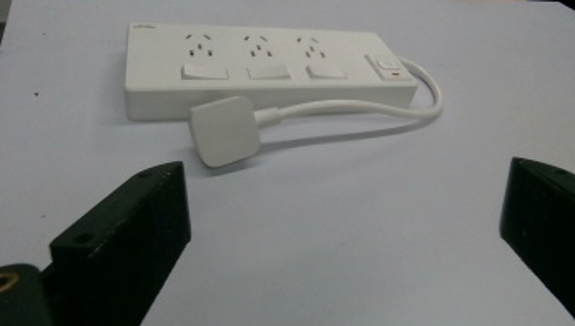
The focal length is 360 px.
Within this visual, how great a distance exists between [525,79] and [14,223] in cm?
45.6

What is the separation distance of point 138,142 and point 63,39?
134 millimetres

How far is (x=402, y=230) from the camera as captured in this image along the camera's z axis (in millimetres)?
204

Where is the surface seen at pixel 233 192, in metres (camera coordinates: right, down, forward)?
(-0.030, 0.016, 0.206)

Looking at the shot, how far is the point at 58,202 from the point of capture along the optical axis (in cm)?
18.4

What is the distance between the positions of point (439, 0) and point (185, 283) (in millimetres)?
527

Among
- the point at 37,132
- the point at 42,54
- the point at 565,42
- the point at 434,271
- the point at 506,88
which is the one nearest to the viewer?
the point at 434,271

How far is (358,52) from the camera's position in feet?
0.99

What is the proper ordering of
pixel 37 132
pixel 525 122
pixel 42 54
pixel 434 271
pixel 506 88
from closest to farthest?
1. pixel 434 271
2. pixel 37 132
3. pixel 42 54
4. pixel 525 122
5. pixel 506 88

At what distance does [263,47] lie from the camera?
0.28 metres

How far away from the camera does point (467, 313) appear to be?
0.17 metres

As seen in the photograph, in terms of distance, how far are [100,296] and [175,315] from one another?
10.0 centimetres

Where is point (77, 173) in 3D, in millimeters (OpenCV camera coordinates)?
(-112, 6, 198)

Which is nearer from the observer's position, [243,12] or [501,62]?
[243,12]

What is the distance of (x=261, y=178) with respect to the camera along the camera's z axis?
0.22m

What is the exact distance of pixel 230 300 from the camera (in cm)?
16.3

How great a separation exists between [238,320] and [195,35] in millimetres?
207

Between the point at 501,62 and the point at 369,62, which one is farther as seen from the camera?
the point at 501,62

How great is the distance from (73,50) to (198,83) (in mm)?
118

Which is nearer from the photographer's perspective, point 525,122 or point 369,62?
point 369,62

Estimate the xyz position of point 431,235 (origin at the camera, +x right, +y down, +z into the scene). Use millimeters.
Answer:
(83, 42, 205)

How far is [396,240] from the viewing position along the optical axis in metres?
0.20

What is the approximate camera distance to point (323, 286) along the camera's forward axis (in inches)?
6.83
